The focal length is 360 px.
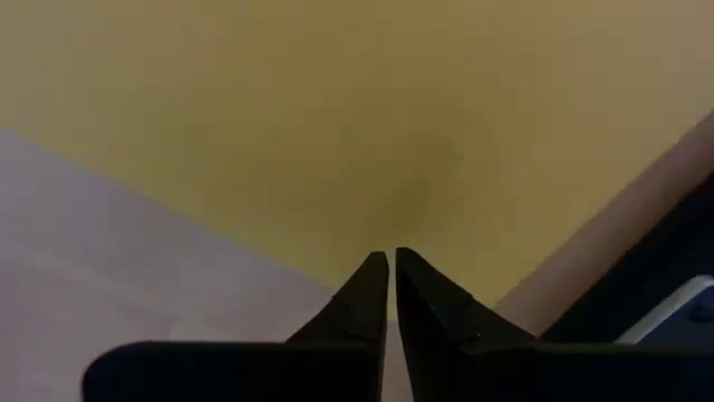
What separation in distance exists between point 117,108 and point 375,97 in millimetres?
62

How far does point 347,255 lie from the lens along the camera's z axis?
0.363 feet

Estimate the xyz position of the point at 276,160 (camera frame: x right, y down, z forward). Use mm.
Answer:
(-21, -11, 95)

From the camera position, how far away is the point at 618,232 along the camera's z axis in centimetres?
12.4

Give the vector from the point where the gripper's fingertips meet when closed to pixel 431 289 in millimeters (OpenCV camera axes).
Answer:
(5, 0, -32)

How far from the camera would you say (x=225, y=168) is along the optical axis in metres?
0.09

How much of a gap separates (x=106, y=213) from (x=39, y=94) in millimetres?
30

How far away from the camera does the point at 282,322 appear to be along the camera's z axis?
115 millimetres

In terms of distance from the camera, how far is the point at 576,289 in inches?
5.37

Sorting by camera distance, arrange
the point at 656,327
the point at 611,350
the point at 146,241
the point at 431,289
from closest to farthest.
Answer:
the point at 611,350 → the point at 431,289 → the point at 146,241 → the point at 656,327

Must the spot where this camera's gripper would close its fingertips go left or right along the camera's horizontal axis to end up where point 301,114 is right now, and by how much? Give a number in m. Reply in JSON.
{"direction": "left", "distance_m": 0.025}

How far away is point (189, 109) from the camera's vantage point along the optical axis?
0.09 metres

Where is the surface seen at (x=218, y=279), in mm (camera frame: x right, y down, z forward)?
(-41, 22, 105)

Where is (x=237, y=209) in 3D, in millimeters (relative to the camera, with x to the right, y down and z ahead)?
(-33, 2, 99)

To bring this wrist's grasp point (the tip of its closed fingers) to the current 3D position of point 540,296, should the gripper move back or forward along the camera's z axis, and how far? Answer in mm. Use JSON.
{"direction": "forward", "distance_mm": 25}

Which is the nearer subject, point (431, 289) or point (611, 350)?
point (611, 350)

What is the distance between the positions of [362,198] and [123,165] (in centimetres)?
6.2

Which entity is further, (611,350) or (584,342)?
(584,342)

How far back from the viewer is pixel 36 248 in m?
0.09

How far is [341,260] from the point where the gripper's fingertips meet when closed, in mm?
16

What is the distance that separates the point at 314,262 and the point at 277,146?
3.7 centimetres

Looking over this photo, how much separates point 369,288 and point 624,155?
90 millimetres

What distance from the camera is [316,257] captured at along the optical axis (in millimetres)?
109

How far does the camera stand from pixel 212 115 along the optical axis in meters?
0.09

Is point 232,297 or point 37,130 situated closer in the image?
point 37,130

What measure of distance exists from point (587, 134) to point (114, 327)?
150mm

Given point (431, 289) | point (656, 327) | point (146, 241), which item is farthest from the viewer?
point (656, 327)
